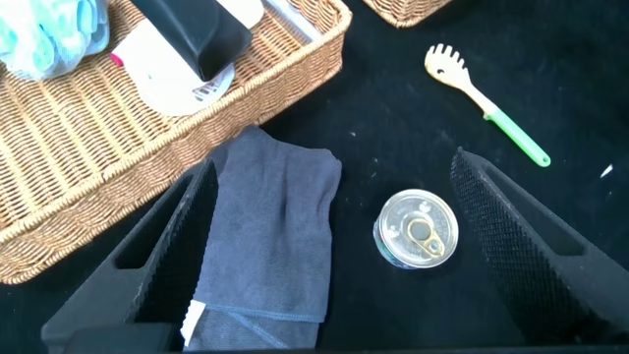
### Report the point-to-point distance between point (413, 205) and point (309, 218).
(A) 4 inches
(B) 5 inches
A

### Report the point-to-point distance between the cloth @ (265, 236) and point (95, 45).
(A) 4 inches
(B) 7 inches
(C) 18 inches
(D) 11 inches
D

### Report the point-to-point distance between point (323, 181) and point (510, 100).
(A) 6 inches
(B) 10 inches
B

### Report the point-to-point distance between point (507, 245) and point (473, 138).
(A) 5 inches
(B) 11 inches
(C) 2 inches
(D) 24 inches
B

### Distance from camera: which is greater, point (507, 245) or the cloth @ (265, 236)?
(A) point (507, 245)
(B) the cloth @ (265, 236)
B

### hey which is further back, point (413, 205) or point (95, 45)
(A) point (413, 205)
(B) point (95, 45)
B

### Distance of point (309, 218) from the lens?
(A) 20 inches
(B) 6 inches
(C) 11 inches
C

